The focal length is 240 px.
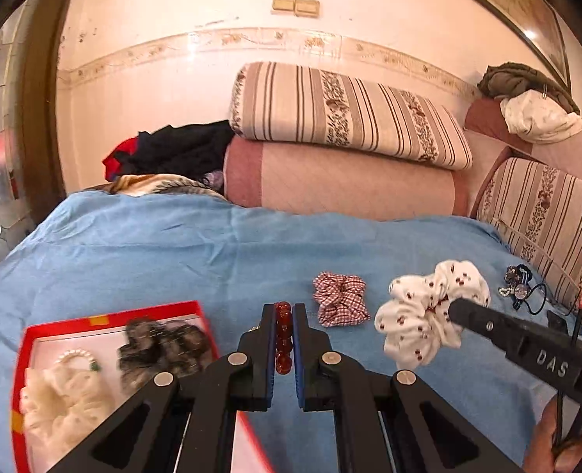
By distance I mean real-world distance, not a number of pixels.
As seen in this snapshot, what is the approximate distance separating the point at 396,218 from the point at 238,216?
0.462 meters

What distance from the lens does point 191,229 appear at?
470mm

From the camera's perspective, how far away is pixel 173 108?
75.3 cm

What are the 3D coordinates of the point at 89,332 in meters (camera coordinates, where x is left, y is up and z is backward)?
(0.252, -0.116, -0.203)

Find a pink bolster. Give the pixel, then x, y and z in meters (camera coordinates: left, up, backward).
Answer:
(337, 179), at (-0.125, 0.155, -0.631)

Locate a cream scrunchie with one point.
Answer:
(64, 398)

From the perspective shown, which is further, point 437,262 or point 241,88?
point 241,88

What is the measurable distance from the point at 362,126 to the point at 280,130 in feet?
0.691

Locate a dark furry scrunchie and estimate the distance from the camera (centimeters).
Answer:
(161, 347), 18.1 centimeters

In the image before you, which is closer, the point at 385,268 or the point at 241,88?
the point at 385,268

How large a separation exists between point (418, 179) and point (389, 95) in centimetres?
29.1

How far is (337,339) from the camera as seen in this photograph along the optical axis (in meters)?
0.281

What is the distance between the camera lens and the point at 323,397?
0.064 meters

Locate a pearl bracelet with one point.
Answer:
(77, 353)

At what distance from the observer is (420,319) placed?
0.484ft

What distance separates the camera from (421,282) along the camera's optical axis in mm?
158

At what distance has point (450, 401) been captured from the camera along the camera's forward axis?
188 millimetres

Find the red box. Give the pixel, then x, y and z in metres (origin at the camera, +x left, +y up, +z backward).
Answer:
(102, 319), at (0.229, -0.097, -0.213)

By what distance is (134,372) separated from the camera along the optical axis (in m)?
0.161

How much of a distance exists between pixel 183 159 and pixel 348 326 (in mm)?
640

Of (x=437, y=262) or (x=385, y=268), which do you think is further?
(x=437, y=262)

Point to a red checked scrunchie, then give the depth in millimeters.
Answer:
(339,304), 306 millimeters

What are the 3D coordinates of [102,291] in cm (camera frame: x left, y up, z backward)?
(29.1, -8.0, -28.1)
